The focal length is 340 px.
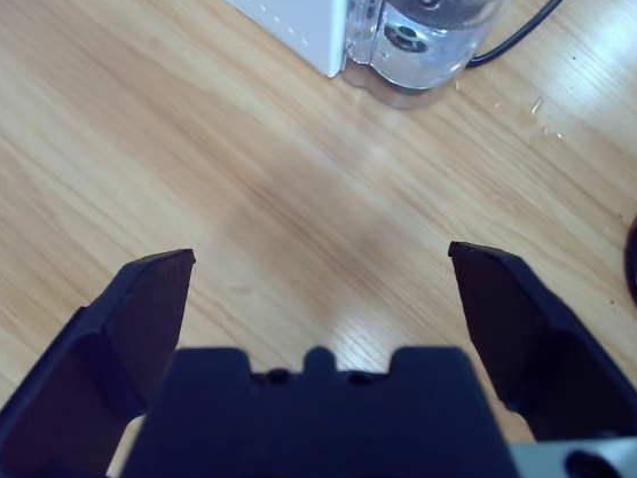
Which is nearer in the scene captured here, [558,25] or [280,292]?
[280,292]

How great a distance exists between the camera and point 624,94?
24.8 cm

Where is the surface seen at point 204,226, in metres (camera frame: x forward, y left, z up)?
(0.234, 0.078, 0.008)

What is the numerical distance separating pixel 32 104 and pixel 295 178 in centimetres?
19.5

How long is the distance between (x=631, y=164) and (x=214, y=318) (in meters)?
0.31

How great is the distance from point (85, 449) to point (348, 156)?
0.703 feet

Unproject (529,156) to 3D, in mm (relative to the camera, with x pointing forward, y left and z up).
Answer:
(242, -147, 57)

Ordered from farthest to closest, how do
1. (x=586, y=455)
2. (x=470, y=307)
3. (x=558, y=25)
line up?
1. (x=558, y=25)
2. (x=470, y=307)
3. (x=586, y=455)

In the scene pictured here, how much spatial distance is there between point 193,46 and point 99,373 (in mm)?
248

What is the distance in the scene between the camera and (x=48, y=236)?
23.3 centimetres

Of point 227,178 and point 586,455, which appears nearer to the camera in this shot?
point 586,455

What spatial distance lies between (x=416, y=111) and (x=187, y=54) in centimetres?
16.7

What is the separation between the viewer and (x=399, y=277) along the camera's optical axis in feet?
0.75

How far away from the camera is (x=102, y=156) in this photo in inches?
9.49

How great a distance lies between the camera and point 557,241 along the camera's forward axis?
0.23m

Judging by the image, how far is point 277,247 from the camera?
23.2 centimetres

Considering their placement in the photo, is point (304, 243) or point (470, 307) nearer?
point (470, 307)

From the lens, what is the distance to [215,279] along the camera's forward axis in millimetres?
229

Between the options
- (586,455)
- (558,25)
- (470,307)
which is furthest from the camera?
(558,25)

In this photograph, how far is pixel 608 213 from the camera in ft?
0.78

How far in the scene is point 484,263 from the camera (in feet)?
0.33

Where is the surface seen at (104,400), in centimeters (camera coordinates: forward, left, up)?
(7.4, 4.8, -3.7)

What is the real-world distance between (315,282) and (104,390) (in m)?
0.16
